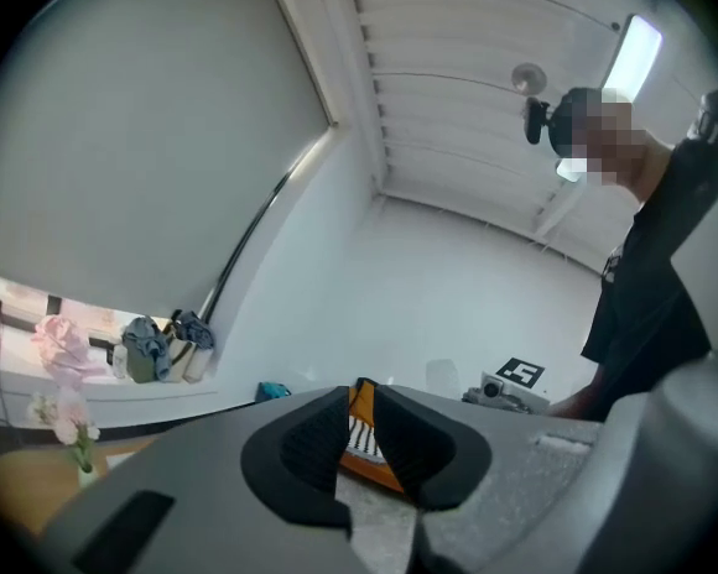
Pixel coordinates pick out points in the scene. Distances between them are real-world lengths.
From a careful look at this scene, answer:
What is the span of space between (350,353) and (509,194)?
7.890ft

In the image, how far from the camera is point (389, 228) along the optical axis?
2.20 m

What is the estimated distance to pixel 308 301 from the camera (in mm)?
1742

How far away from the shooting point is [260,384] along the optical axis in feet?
4.59

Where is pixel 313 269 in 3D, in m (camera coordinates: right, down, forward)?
(-0.407, -0.163, 1.654)

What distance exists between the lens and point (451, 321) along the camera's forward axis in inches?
67.95

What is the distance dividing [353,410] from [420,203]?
242.2cm

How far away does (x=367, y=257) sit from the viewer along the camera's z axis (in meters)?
2.13

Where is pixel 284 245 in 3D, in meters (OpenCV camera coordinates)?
(-0.522, -0.291, 1.240)

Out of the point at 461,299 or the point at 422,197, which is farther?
the point at 422,197

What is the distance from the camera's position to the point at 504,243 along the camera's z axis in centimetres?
182.5

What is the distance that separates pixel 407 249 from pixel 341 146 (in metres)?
1.25

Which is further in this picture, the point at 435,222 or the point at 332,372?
the point at 435,222

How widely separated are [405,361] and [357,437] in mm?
843

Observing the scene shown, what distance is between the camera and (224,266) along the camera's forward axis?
3.719 ft

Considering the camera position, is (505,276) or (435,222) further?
(435,222)

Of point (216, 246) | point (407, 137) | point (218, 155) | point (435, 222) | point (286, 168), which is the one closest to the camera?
point (218, 155)

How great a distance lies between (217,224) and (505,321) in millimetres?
2548

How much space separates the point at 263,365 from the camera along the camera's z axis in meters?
1.38

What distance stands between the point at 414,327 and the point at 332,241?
1.17m

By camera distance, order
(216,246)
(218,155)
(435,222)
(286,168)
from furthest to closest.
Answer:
1. (435,222)
2. (286,168)
3. (216,246)
4. (218,155)

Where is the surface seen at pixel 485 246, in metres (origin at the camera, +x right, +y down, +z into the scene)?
(1.446, -0.466, 1.868)

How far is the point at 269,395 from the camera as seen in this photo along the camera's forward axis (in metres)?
1.33
